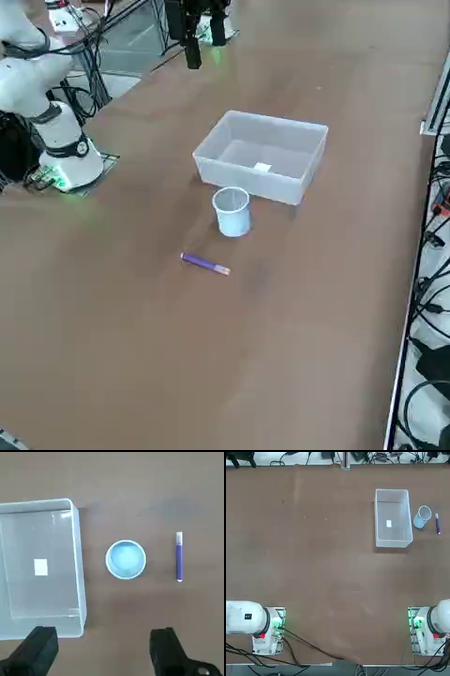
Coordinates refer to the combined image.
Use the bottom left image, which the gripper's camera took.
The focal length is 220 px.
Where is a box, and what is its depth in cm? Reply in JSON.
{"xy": [77, 565], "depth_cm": 52.9}
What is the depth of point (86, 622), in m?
0.618
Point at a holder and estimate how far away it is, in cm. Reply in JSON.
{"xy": [125, 559], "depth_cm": 58.6}
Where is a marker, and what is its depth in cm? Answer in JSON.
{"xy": [180, 557], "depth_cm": 57.6}
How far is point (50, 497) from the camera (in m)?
0.571
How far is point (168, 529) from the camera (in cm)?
57.4
